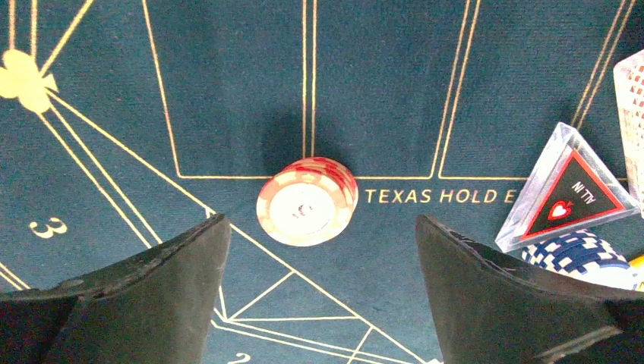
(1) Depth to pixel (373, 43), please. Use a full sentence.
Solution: Relative to the camera, pixel (373, 43) sits at a depth of 0.131 m.
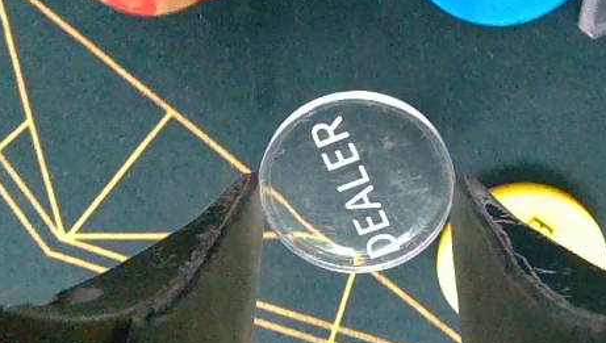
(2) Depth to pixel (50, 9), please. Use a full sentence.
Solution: Relative to the camera, pixel (50, 9) sits at a depth of 0.160 m.
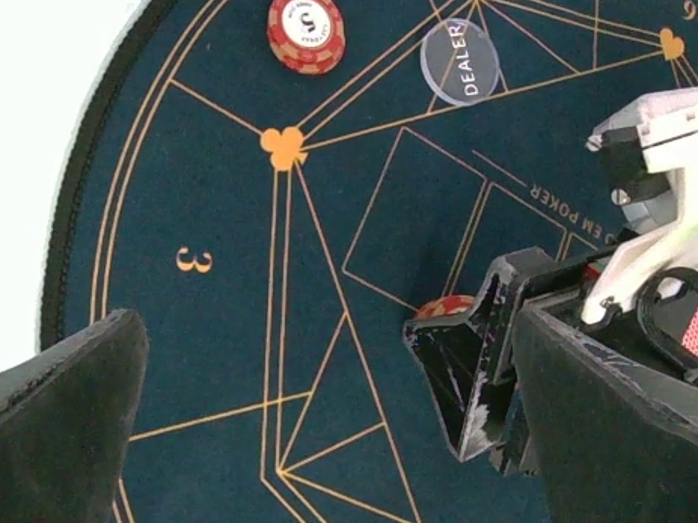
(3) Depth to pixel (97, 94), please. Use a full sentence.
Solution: Relative to the camera, pixel (97, 94) sits at a depth of 0.292 m.
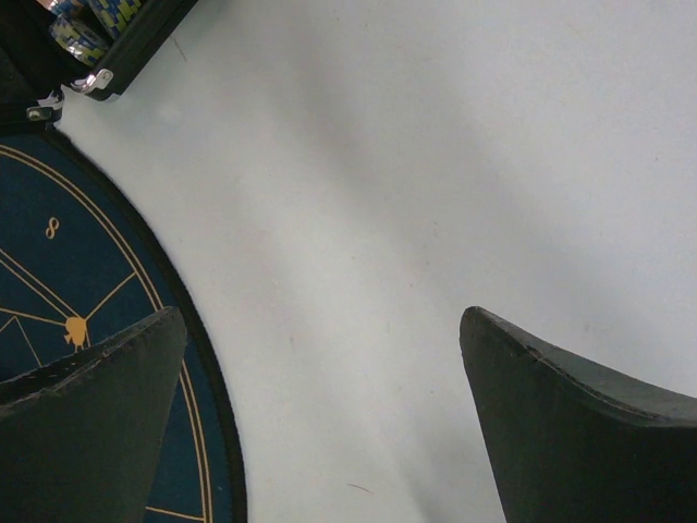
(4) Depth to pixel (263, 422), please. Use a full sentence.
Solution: Relative to the camera, pixel (263, 422) sits at a depth of 0.290 m.
